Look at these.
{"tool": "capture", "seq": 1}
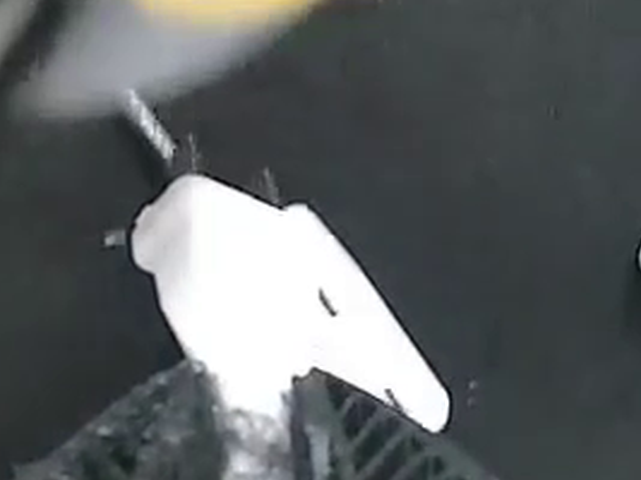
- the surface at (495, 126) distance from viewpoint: 23.1 cm
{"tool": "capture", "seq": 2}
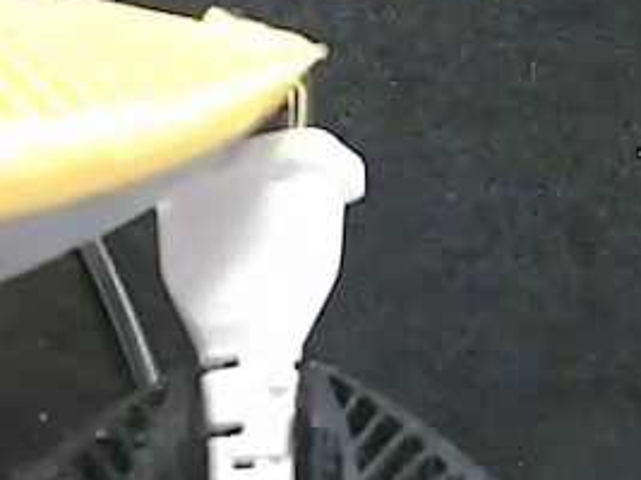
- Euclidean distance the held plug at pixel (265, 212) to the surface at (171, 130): 3.8 cm
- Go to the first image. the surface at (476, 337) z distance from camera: 22.5 cm
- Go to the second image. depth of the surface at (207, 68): 9.6 cm
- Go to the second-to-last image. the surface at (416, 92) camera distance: 22.8 cm
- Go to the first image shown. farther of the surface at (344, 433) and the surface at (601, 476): the surface at (601, 476)
